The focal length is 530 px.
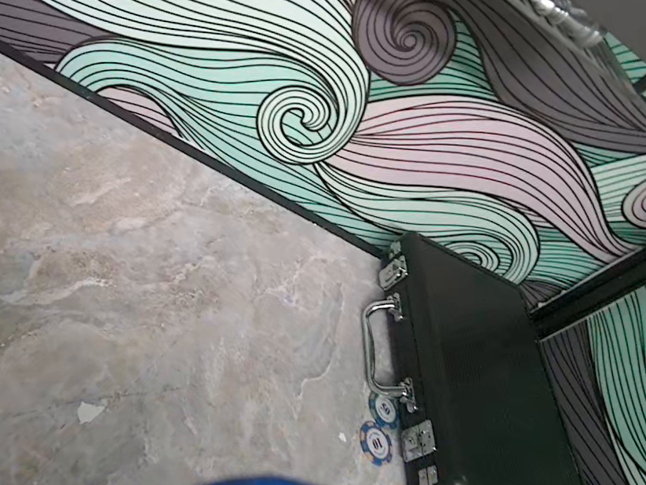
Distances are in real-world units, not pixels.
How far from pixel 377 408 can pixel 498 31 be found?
38.8 cm

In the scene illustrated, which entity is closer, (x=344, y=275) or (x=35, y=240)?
(x=35, y=240)

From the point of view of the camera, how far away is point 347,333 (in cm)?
61.2

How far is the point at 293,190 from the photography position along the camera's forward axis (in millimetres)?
709

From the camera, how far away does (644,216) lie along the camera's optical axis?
0.74 meters

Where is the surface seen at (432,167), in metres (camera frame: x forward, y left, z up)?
(0.693, -0.132, 0.089)

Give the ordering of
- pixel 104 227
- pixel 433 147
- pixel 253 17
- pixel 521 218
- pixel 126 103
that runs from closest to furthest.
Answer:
pixel 104 227 → pixel 253 17 → pixel 126 103 → pixel 433 147 → pixel 521 218

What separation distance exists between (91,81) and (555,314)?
2.367 feet

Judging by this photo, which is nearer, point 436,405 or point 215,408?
point 215,408

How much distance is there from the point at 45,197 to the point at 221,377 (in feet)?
0.74

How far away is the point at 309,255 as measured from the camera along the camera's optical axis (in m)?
0.65

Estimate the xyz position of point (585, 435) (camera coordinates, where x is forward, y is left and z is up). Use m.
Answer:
(0.759, -0.339, -0.238)

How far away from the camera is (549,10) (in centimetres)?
39.8

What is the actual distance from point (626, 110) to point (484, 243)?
23.0 cm

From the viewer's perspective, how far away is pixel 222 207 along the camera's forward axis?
598mm

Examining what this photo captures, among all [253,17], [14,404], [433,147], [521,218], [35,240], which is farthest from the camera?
[521,218]

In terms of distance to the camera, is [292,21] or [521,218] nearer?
[292,21]

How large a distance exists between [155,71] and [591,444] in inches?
27.78

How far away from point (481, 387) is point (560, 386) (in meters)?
0.27

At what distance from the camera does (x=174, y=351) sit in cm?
46.2

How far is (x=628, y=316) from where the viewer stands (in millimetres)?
776

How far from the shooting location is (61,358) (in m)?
0.39

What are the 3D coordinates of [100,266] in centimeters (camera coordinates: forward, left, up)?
(45.9, 20.5, -2.1)
